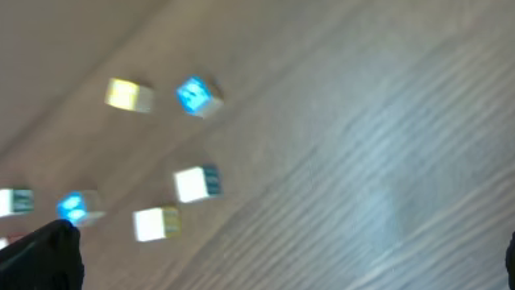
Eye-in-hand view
**Question:** Looking at the image, how far left or right of the fingertips is the blue-faced cube at (198, 95)?
**Answer:** 11.6 centimetres left.

**Question:** Please estimate how far the blue-faced cube at (198, 95) lies ahead of the gripper tips along its pointing axis.
**Answer:** 33.8 centimetres.

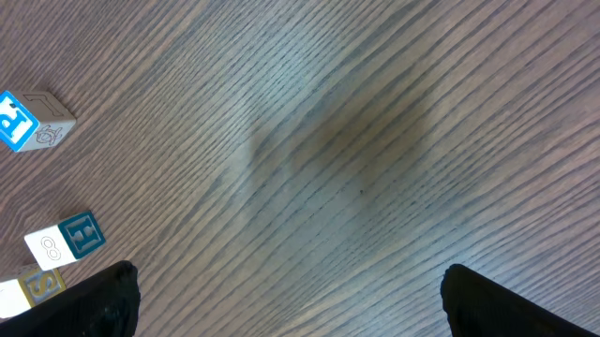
**Question:** Looking at the image, how far left or right of the fingertips is the wooden cube at (32, 285)?
**Answer:** 21.2 centimetres left.

**Question:** Please estimate how far the wooden cube at (32, 285) lies ahead of the gripper tips along its pointing axis.
**Answer:** 10.6 centimetres.

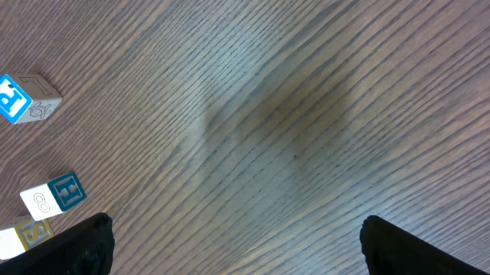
**Question:** Looking at the image, how far left or right of the fingertips is the blue-faced cube at (31, 98)?
**Answer:** 17.6 centimetres left.

**Question:** Please estimate how far the wooden cube at (24, 232) lies ahead of the gripper tips along its pointing axis.
**Answer:** 10.5 centimetres.

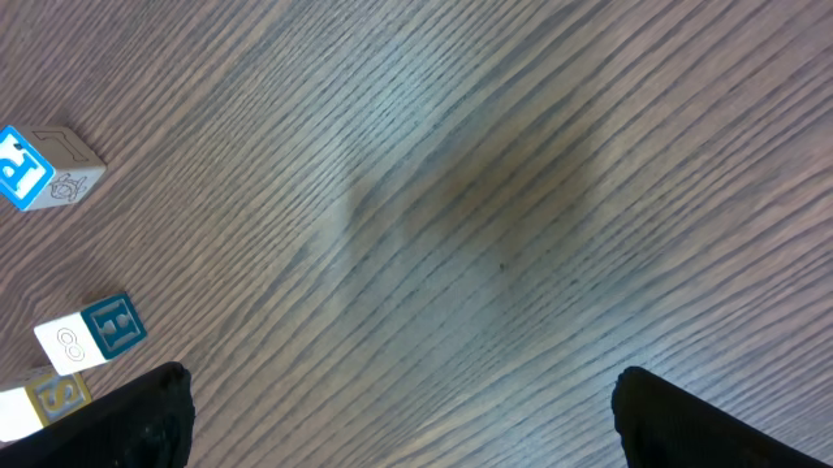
**Question:** Looking at the image, how far left or right of the fingertips is the wooden cube at (44, 395)?
**Answer:** 21.2 centimetres left.

**Question:** Please estimate how far the wooden cube at (44, 395) lies ahead of the gripper tips along its pointing axis.
**Answer:** 10.6 centimetres.

